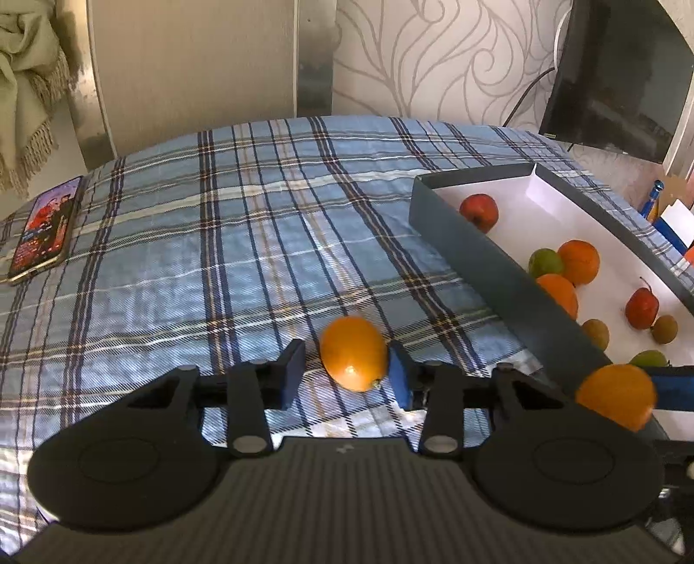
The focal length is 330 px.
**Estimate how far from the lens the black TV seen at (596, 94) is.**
49.7 cm.

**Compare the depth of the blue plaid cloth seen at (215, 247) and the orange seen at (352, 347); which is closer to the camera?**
The orange.

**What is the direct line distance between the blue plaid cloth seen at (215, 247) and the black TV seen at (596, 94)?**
83.3 cm.

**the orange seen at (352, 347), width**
3.7 cm.

